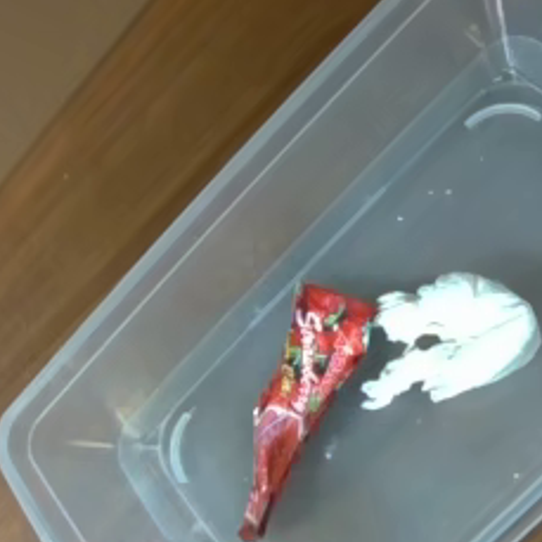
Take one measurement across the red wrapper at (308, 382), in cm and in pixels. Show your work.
True size ≈ 13.4 cm
Edge pixels: (252, 541), (341, 293)
Size in pixels = √((341 − 252)² + (541 − 293)²) = 263 px
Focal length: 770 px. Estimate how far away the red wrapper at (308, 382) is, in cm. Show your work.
Depth = focal length × true size / size in pixels = 770 × 13.4 / 263 = 39.2 cm
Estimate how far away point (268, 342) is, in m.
0.419
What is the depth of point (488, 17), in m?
0.349
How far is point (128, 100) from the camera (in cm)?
47.7
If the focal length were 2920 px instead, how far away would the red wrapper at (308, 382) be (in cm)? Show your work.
Depth = focal length × true size / size in pixels = 2920 × 13.4 / 263 = 148.8 cm
